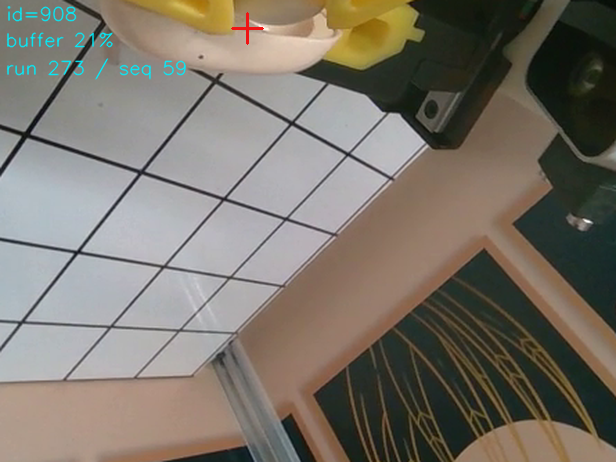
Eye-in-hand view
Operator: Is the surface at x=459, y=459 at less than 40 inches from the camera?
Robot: yep
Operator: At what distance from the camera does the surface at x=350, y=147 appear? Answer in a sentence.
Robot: I'd say 22.3 inches.
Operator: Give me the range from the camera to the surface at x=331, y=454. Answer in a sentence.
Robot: That's 29.0 inches.
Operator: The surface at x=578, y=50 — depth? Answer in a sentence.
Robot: I'd say 4.6 inches.
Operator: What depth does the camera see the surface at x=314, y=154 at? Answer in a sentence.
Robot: The camera is 21.6 inches from the surface at x=314, y=154.
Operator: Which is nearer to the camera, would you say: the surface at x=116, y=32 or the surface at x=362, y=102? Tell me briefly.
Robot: the surface at x=116, y=32
